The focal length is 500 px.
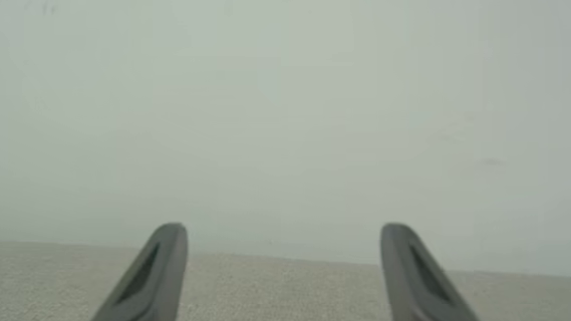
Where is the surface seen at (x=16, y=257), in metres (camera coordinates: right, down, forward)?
(-0.289, 0.103, 0.514)

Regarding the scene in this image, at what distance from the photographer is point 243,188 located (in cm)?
65.8

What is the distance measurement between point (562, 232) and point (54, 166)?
682 mm

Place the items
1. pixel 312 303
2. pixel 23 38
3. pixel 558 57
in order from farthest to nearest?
pixel 23 38
pixel 558 57
pixel 312 303

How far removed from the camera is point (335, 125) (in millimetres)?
615

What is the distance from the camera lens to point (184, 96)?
640mm

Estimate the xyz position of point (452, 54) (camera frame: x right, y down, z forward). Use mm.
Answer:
(186, -119, 570)

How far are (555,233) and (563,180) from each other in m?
0.068

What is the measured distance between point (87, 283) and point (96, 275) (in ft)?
0.061

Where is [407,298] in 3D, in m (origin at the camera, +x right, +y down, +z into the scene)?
(0.022, 0.024, 0.086)

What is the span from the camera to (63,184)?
2.319 ft

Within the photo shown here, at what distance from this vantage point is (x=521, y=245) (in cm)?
61.0

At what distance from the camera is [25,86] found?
679 millimetres

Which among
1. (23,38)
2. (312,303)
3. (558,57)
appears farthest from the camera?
(23,38)

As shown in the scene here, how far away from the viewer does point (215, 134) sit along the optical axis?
0.645m

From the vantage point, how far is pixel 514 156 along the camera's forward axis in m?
0.586

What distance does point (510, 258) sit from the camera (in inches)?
24.29

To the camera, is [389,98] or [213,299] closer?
[213,299]

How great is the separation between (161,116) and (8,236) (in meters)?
0.337

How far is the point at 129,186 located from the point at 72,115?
0.121m

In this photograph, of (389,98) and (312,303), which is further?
(389,98)

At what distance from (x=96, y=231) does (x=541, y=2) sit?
63.7cm

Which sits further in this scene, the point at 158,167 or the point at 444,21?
the point at 158,167
